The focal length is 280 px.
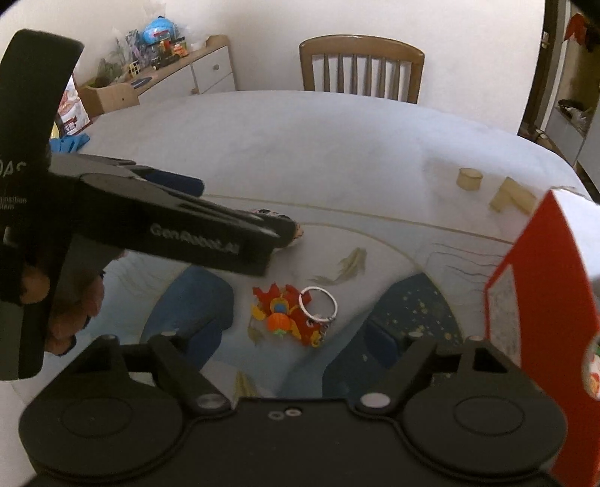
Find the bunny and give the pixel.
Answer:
(296,230)

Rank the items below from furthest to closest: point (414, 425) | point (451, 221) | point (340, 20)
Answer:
1. point (340, 20)
2. point (451, 221)
3. point (414, 425)

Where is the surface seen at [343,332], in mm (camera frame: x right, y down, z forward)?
(34, 53, 188)

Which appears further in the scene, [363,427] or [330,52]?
[330,52]

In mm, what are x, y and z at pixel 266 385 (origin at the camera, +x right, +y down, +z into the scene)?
(-18, 85, 169)

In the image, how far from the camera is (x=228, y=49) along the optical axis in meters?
0.93

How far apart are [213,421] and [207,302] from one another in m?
0.17

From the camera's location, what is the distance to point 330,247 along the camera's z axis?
0.23m

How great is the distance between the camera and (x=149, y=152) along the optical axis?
37.4 centimetres

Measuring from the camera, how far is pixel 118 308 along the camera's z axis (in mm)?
211

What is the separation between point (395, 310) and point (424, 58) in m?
1.09

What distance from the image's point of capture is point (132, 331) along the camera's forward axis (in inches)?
7.79

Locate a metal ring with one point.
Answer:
(302, 306)

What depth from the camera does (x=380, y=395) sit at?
5.9 cm

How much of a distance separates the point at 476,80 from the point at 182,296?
4.058ft

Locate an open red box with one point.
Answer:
(540, 299)

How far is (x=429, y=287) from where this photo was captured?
202mm

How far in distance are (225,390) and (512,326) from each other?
19.4 centimetres

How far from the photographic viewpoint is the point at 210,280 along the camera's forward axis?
222mm

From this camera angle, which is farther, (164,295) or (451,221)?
(451,221)
